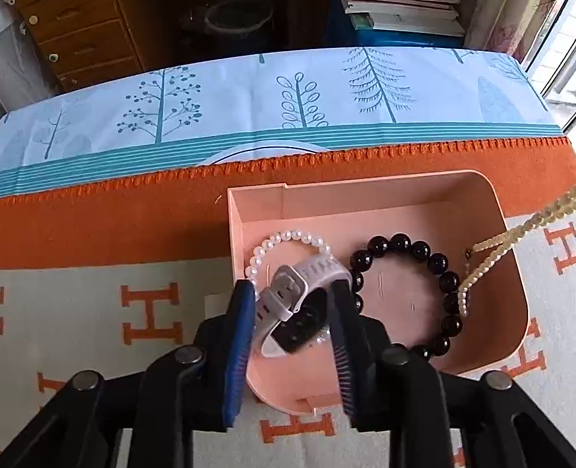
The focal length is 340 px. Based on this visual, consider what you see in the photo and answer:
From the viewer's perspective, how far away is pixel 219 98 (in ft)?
0.96

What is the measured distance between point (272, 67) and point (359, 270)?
8.49 inches

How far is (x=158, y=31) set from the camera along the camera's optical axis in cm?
98.9

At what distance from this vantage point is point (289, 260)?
0.765 ft

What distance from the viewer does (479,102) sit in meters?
0.29

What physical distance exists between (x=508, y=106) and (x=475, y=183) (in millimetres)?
164

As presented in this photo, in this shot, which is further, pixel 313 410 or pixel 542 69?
pixel 542 69

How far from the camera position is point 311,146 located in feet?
0.89

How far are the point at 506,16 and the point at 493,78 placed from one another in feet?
0.95

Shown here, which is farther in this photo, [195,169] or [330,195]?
[195,169]

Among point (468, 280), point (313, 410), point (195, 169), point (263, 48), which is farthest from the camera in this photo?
point (263, 48)

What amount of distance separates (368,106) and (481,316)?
0.20m

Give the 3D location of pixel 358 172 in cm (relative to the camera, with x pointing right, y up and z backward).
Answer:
(5.5, 4.8, -26.1)

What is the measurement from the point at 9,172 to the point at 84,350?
0.696 feet

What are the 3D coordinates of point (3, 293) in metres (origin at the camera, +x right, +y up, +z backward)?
(-0.250, -0.059, -0.221)

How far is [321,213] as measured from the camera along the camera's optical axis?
0.789 ft

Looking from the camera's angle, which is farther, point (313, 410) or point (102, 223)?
point (102, 223)

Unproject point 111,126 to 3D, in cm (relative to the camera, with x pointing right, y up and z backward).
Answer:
(-16.9, 10.0, -28.4)

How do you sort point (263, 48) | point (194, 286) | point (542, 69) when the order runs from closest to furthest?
point (194, 286) → point (542, 69) → point (263, 48)

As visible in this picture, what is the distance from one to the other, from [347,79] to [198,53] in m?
1.00

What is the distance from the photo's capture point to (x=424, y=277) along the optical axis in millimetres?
228

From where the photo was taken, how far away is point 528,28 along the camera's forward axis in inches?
16.23

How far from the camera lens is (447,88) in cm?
29.9
